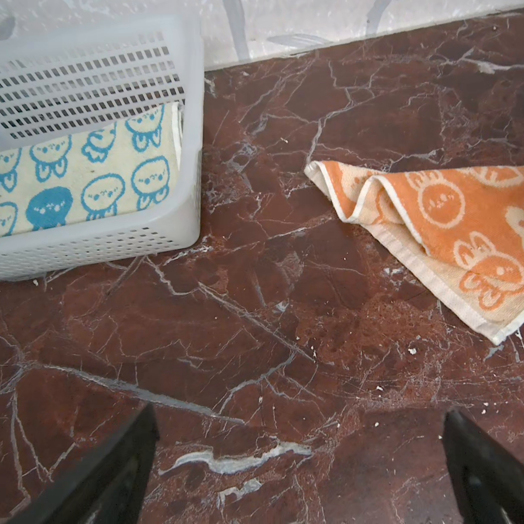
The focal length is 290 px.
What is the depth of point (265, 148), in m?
0.370
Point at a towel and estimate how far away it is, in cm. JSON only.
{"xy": [490, 232], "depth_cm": 27.1}
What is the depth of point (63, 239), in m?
0.214
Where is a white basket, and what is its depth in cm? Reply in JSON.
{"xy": [4, 95], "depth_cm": 36.2}
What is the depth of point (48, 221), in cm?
31.1
